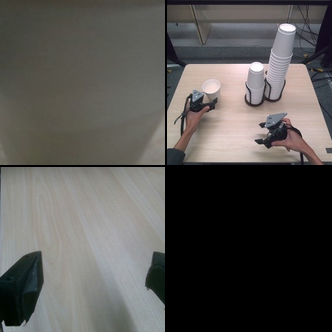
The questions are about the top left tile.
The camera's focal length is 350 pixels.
**Question:** Along the viewing direction, how far away is the cup at pixel (88, 29)? Roughly is fine. Don't use digits.
**Answer:** Seven centimetres

**Question:** I'd like the distance from the camera to the spot at pixel (34, 117). Roughly is fine. Don't use digits.
**Answer:** Ten centimetres

**Question:** At what distance from the camera does the spot at pixel (97, 80) appear? Roughly is fine. Don't use digits.
**Answer:** Eight centimetres

